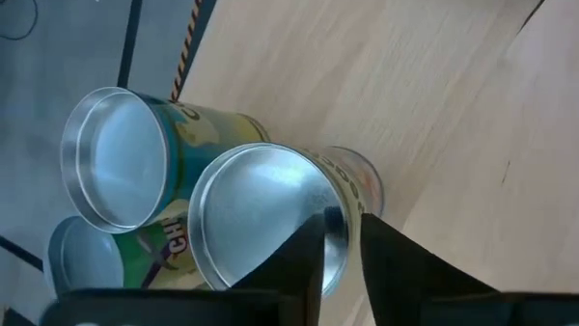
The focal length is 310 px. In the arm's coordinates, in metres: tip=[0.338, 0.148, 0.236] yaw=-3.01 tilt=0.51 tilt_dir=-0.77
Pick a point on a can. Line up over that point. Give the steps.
Can: pixel (142, 142)
Where the gripper would land: (340, 225)
Gap right in the image ≈ -0.088 m
Gap up in the image ≈ 0.033 m
Image right, in the arm's axes = (cos(yaw), sin(yaw)) = (cos(-3.01), sin(-3.01)) = (-0.991, -0.131)
Image up, in the arm's axes = (-sin(yaw), cos(yaw)) = (0.131, -0.991)
Move = gap right × image right + gap up × image up = -0.088 × (-0.991, -0.131) + 0.033 × (0.131, -0.991) = (0.092, -0.021) m
New position = tip + move = (0.338, 0.148) + (0.092, -0.021) = (0.430, 0.127) m
Distance to move = √(0.092² + (-0.021)²) = 0.094 m
Lined up before moving (within 0.02 m)? 0.094 ≥ 0.02, so no
